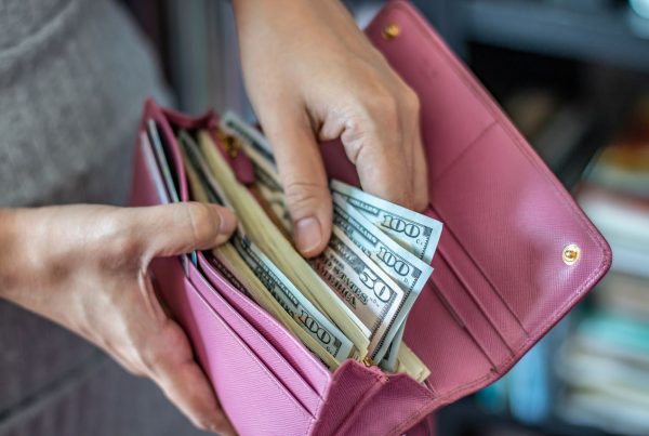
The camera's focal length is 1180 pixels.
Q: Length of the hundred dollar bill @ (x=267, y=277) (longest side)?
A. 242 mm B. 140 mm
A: B
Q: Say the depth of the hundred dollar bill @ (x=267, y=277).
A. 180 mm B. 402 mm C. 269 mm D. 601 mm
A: D
